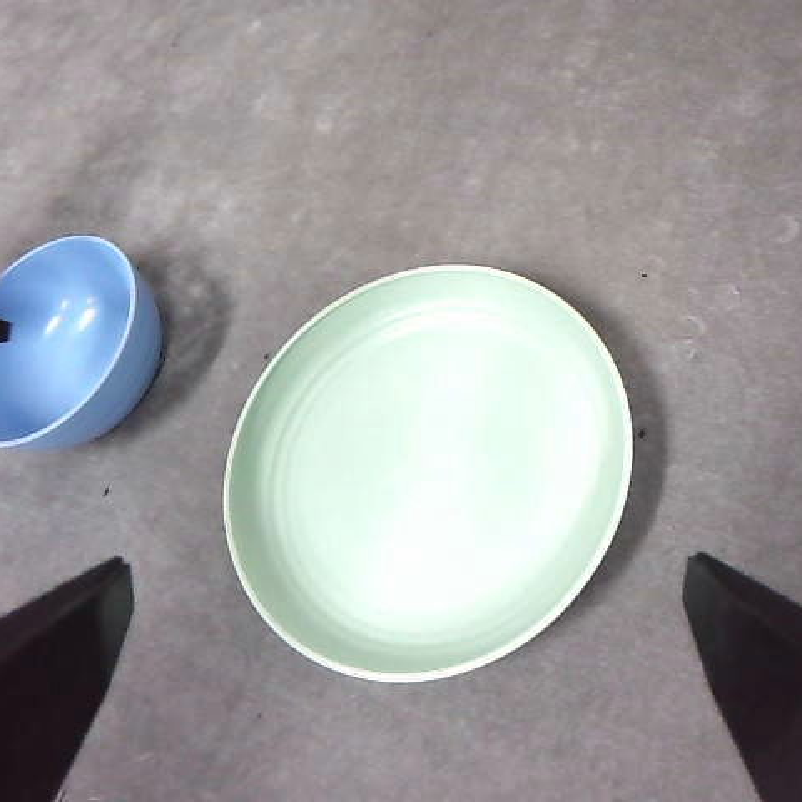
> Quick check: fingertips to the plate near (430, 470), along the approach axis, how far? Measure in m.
0.221 m
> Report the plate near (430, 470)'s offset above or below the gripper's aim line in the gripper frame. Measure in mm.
Down 91 mm
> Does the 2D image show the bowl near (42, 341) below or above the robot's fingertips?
Above
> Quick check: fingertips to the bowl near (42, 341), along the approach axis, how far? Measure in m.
0.363 m
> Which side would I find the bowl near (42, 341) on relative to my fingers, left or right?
Left
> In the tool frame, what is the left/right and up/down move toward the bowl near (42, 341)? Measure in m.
Left 0.234 m and down 0.069 m
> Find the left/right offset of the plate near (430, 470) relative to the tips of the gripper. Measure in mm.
Right 10 mm
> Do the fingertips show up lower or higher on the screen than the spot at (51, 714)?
Higher
